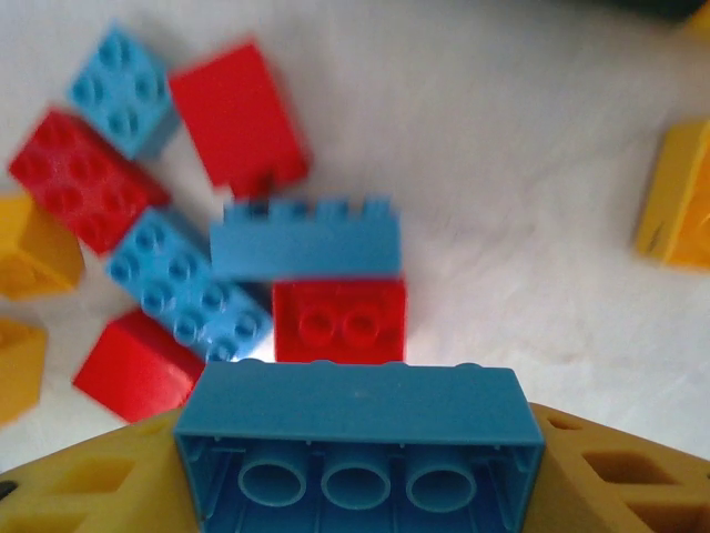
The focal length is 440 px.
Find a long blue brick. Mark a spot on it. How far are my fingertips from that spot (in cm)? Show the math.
Where the fingertips would meet: pixel (356, 432), depth: about 9.3 cm
Long blue brick: pixel (274, 241), depth: about 14.3 cm
Ahead = object depth - fingertip depth = 14.3 - 9.3 = 5.0 cm
Right of the fingertips: about -2.6 cm
Down from the fingertips: about -4.4 cm
Total distance = sqrt(ahead^2 + right^2 + down^2) = sqrt(5.0^2 + (-2.6)^2 + (-4.4)^2) = 7.1 cm
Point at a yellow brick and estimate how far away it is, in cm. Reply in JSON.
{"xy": [40, 254], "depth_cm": 16.4}
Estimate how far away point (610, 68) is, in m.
0.152
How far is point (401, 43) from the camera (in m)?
0.157
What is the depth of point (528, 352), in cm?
17.5
